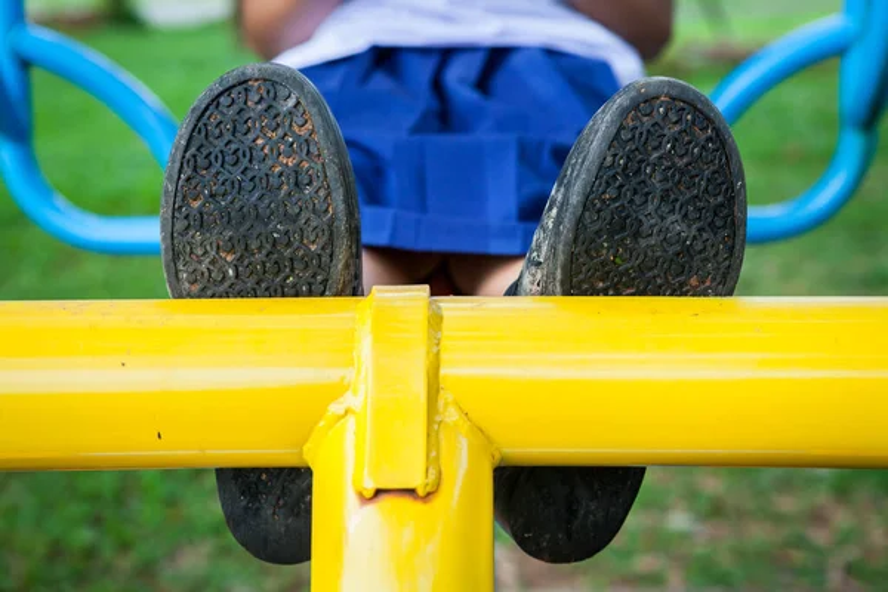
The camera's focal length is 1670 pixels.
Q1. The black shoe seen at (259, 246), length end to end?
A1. ~21.8 cm

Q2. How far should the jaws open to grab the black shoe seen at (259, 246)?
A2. ~8.6 cm

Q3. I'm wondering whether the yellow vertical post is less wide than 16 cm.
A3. Yes

